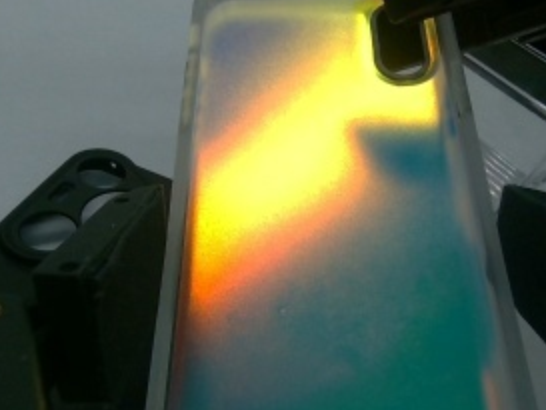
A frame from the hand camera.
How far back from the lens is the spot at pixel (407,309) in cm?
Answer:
~8.3 centimetres
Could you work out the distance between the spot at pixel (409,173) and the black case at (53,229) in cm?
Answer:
~12.6 centimetres
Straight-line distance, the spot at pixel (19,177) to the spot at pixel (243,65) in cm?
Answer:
~12.1 centimetres
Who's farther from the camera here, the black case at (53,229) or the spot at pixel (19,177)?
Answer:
The spot at pixel (19,177)
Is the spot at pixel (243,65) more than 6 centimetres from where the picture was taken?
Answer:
Yep
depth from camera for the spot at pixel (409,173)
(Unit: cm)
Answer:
~9.3 centimetres
